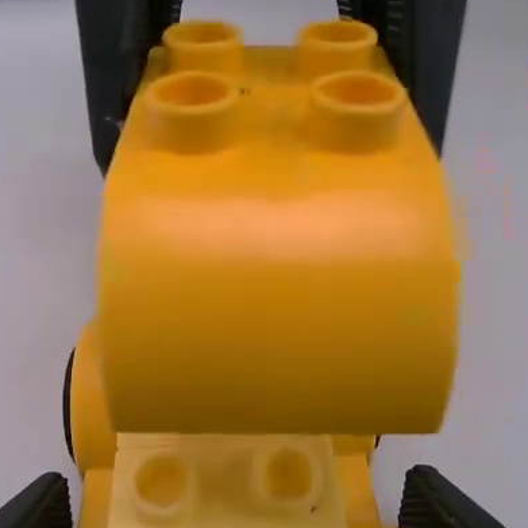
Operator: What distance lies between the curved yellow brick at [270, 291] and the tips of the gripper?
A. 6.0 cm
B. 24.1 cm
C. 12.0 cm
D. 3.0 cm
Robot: A
